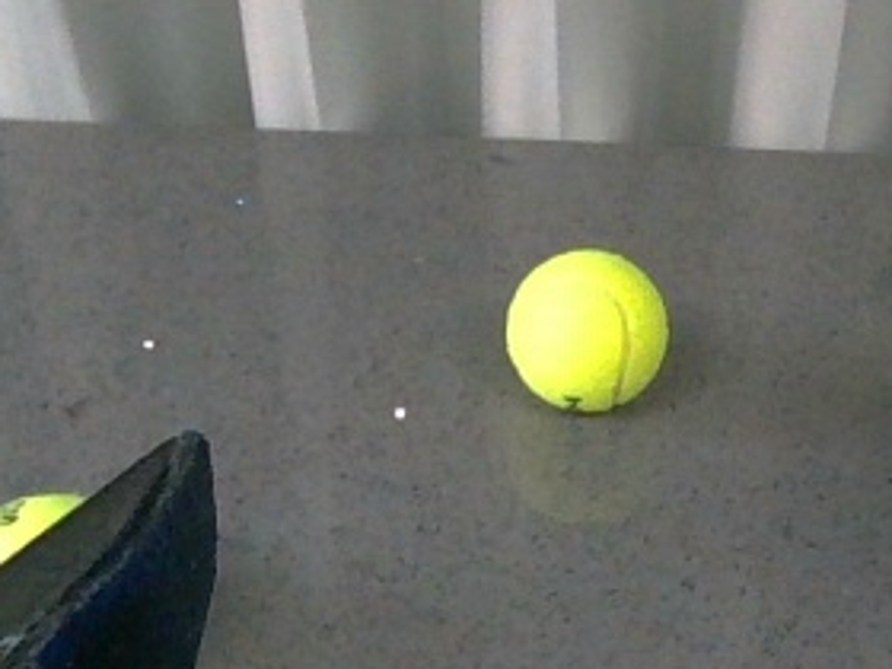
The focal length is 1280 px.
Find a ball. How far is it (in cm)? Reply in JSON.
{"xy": [590, 332], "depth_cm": 50.8}
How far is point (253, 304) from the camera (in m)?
0.595
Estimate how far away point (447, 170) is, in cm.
71.3
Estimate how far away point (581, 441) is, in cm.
52.3
